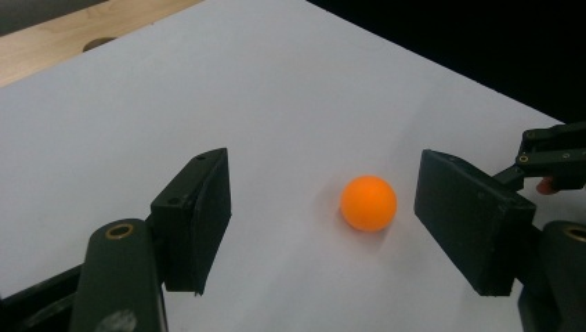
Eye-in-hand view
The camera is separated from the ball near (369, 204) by 20.2 cm.
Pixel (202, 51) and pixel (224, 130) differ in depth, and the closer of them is pixel (224, 130).
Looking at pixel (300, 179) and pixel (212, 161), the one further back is pixel (300, 179).
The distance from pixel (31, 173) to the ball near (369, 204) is 23.7 cm.
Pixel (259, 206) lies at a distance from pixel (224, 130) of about 8.0 cm.
